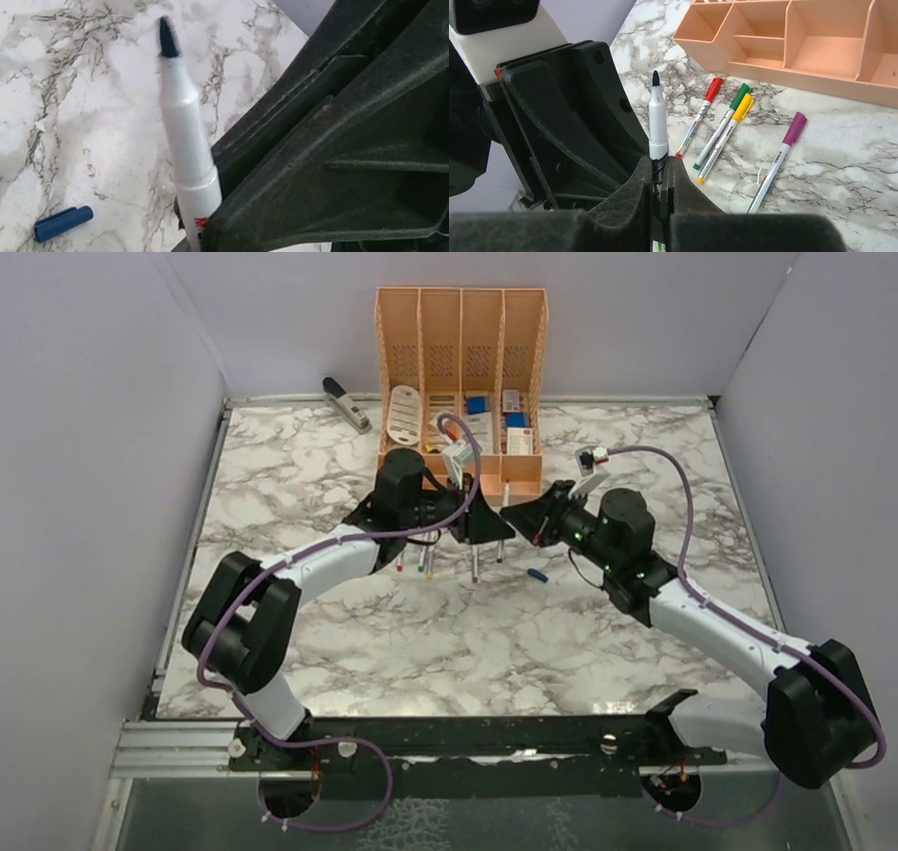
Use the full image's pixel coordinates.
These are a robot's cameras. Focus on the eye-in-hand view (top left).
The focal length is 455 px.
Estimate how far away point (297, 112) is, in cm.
11.4
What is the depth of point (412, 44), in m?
0.109
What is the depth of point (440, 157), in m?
0.133
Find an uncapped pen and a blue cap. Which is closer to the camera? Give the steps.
Uncapped pen: at (184, 125), depth ~ 9.0 cm
Blue cap: at (64, 223), depth ~ 30.0 cm
Compare the depths: 9.0 < 30.0
Closer to the camera: uncapped pen
